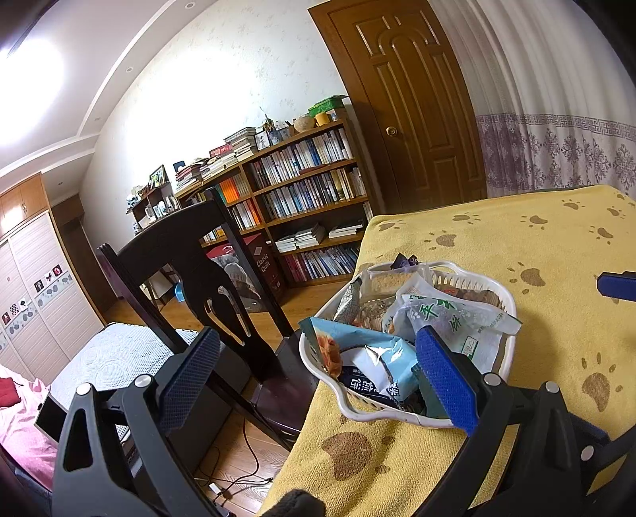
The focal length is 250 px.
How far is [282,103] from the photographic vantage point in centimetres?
155.7

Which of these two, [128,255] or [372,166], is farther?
[372,166]

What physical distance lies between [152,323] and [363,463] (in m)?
0.458

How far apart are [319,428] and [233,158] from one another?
181.3cm

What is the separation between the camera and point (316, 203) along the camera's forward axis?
1.709m

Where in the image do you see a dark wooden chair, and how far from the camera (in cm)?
(191,255), 55.1 cm

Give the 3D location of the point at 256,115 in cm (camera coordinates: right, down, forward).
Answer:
(-46.6, -114.0, 164.8)

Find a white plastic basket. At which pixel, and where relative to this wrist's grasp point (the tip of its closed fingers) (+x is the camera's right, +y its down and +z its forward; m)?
(358,414), offset (0.026, 0.057, -0.007)

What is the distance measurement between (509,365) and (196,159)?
86.49 inches

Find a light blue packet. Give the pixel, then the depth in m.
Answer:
(358, 350), 0.153 m

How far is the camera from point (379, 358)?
141mm

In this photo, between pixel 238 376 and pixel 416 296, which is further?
pixel 238 376

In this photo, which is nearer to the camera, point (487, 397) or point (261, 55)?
point (487, 397)

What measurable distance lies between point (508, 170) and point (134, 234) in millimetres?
4130

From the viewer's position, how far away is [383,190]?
66.42 inches

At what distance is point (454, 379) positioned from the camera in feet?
0.237

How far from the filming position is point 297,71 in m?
1.398

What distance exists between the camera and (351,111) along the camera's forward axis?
4.796ft

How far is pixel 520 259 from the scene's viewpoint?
0.277 meters

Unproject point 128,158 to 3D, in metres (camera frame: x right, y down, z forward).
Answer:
(-2.404, -1.313, 2.251)
